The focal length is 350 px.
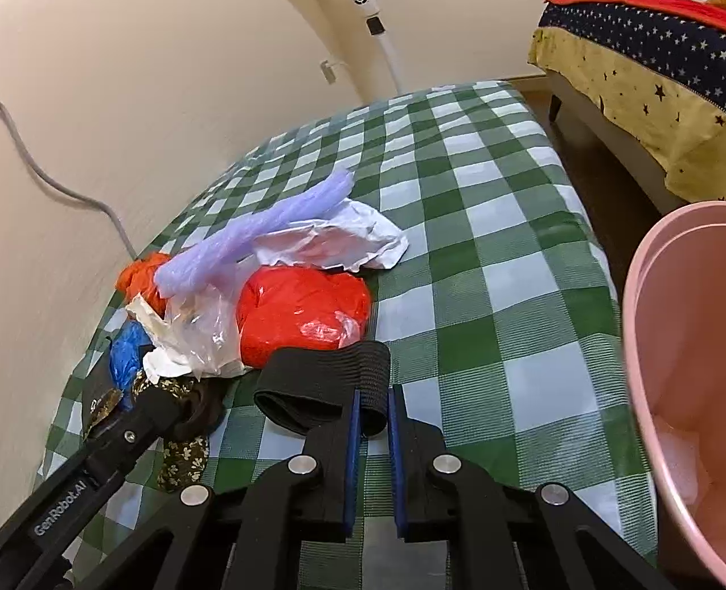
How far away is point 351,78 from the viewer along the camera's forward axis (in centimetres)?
125.0

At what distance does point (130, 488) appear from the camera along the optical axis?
165 mm

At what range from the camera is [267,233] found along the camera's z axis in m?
0.197

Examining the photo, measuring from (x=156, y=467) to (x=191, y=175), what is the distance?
47.3cm

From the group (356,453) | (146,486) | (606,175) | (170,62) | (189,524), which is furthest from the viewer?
(606,175)

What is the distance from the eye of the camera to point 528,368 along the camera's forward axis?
125 mm

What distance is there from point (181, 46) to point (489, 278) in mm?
669

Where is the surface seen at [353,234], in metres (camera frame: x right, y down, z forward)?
(-0.005, -0.034, 0.199)

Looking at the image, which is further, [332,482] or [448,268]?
[448,268]

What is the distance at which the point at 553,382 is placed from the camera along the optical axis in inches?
4.56

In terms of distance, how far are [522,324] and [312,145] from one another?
0.390 metres

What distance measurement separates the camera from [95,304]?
331 mm

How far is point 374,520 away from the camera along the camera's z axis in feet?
0.366

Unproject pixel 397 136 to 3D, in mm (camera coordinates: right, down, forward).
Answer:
(36, -170, 348)

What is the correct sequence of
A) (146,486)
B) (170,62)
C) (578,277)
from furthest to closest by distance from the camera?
(170,62)
(146,486)
(578,277)

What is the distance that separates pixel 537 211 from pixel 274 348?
0.161 meters

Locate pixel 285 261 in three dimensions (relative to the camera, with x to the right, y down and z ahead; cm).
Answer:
(-4.5, -2.0, 20.0)

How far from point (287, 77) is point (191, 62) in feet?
1.272

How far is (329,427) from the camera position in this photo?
9.4cm

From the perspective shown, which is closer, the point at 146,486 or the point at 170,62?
the point at 146,486

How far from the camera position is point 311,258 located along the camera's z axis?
7.97 inches

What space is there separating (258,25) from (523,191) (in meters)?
0.900

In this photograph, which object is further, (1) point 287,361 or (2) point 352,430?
(1) point 287,361
